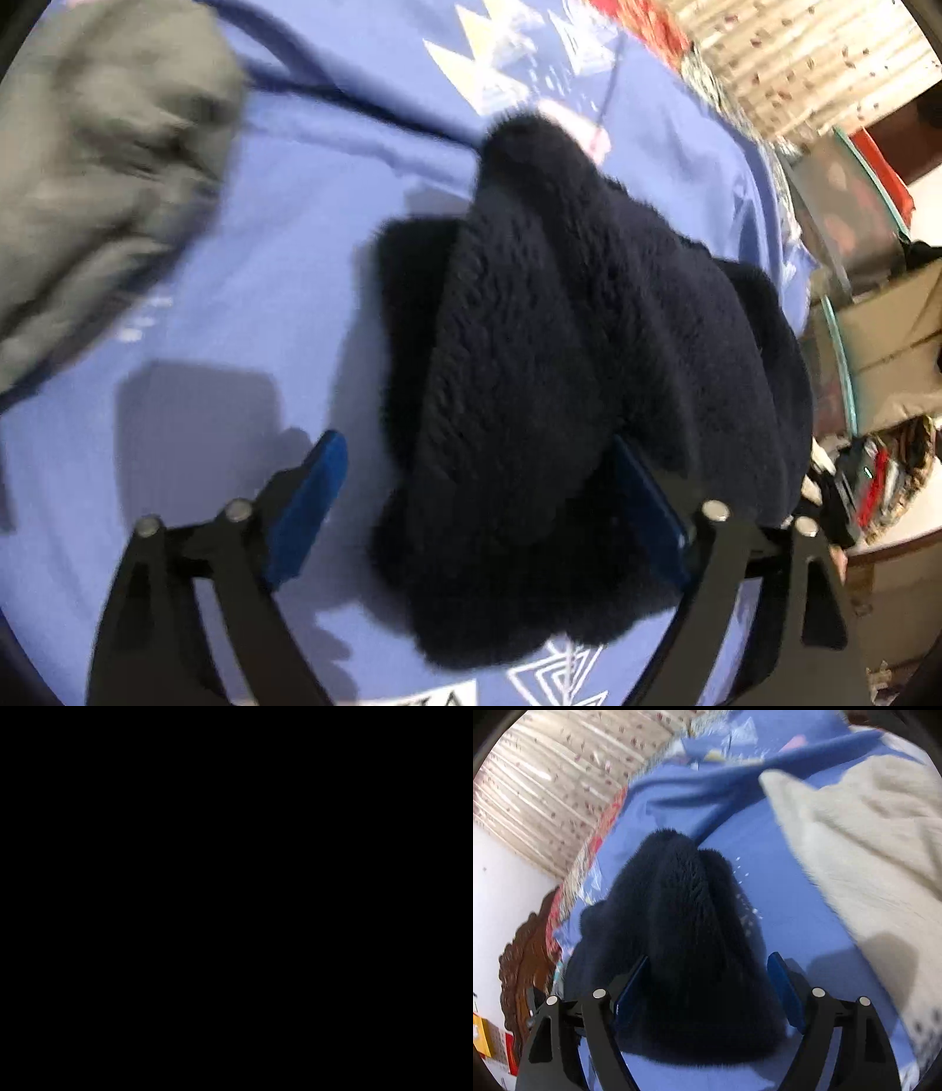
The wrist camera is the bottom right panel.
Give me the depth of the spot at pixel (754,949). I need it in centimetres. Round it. Roughly 15 cm
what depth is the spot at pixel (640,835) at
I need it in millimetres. Roughly 337 mm
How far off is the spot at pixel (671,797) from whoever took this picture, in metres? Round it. Roughly 0.26 m
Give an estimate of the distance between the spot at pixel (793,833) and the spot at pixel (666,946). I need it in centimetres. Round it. Roughly 14 cm
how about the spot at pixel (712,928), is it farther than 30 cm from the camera No
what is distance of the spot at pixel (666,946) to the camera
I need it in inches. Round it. Roughly 5 in
